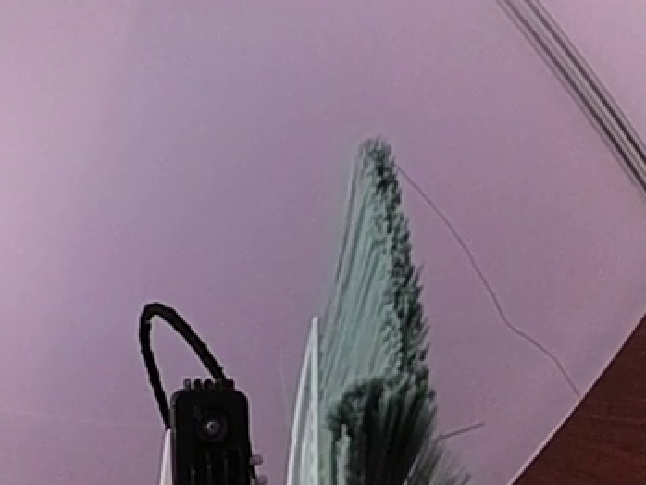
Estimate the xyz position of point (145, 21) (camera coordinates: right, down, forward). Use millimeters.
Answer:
(-185, -227, 605)

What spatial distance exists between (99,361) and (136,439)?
0.08 meters

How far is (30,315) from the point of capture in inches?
21.50

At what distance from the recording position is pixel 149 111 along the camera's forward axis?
0.60 m

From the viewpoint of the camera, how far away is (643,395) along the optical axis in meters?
0.55

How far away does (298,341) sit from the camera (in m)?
0.61

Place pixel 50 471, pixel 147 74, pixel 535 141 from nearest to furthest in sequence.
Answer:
pixel 50 471 < pixel 147 74 < pixel 535 141

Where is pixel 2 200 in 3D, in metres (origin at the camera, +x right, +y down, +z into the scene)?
(-0.307, -0.037, 0.548)

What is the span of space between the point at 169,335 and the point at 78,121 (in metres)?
0.23

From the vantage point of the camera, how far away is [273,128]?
63.2cm

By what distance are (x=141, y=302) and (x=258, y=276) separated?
0.381 feet

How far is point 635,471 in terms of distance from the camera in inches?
18.72

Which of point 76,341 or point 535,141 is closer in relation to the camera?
point 76,341

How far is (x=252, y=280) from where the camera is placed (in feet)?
2.00

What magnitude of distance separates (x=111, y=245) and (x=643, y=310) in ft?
1.97

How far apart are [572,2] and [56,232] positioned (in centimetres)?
63.0

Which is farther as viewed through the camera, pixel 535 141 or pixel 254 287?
pixel 535 141

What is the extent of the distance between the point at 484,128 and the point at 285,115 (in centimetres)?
23.3

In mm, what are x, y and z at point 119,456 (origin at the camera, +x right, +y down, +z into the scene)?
(-194, 204, 555)

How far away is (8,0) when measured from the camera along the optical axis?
22.05 inches

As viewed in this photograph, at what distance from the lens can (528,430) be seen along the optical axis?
640 millimetres

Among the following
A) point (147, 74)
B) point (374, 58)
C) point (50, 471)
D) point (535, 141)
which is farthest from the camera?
point (535, 141)

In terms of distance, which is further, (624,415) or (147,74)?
(147,74)
